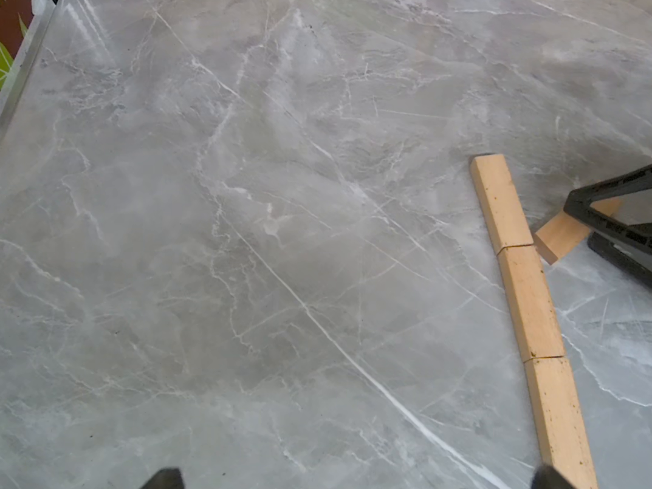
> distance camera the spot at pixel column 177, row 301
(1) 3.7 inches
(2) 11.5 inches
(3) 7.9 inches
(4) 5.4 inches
(2) 11.5 inches
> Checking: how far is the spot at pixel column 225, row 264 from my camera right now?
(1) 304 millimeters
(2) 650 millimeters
(1) 304 millimeters
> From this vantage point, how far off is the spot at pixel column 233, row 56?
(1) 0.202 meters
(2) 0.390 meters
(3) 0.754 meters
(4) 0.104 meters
(2) 0.390 meters
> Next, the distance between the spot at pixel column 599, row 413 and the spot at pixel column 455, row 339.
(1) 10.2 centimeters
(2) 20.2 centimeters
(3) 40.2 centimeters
(1) 10.2 centimeters
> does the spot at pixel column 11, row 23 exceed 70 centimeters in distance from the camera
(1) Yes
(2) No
(2) No
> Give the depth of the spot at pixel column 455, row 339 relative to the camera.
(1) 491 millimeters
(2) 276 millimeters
(2) 276 millimeters
